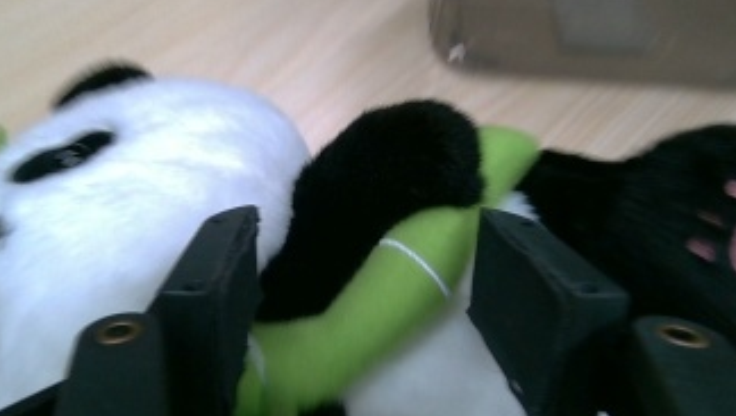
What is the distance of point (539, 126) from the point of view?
10.40 inches

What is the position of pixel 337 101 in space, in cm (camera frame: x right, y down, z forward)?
(-1.7, -5.6, 26.0)

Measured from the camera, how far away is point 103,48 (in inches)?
10.39

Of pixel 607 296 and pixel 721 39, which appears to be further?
pixel 721 39

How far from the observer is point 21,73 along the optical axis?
252mm

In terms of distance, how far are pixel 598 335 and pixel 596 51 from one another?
235 millimetres

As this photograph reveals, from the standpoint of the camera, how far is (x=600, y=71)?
0.276 meters

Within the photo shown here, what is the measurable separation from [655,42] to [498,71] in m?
0.075

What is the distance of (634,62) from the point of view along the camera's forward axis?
0.272 metres

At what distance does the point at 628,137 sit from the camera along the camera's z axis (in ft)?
0.871

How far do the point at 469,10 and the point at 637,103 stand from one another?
10.4 centimetres

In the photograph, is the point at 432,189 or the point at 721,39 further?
the point at 721,39

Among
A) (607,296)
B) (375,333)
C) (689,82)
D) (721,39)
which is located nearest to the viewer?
(607,296)

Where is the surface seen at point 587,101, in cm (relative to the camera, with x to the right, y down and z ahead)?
(11.6, -5.7, 27.4)

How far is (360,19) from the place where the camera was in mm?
288

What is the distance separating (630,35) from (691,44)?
29 mm

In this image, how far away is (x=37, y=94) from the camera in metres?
0.247

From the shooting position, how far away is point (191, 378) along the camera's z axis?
0.072 m

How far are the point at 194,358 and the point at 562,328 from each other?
5.5cm

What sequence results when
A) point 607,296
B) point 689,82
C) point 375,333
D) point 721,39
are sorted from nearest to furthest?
point 607,296
point 375,333
point 721,39
point 689,82

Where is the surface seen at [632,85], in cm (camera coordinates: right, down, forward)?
(14.3, -6.6, 28.2)

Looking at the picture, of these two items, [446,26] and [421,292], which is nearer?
[421,292]
